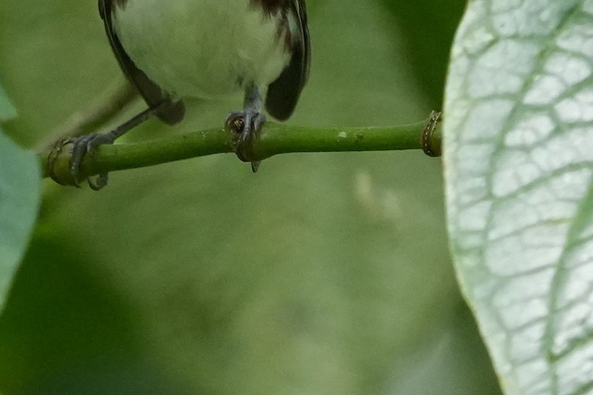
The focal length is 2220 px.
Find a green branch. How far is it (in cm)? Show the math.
Position in the image: (261, 148)
Endpoints: (43, 162), (438, 131)
Size in the image = sqrt((438 - 43)**2 + (162 - 131)**2) = 396 px
Actual size ~ 7.7 cm
Depth = focal length * actual size / size in the image = 2220 * 7.7 / 396 = 43.2 cm
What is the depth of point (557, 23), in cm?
38.5
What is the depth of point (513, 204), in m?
0.368
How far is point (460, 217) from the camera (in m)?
0.366
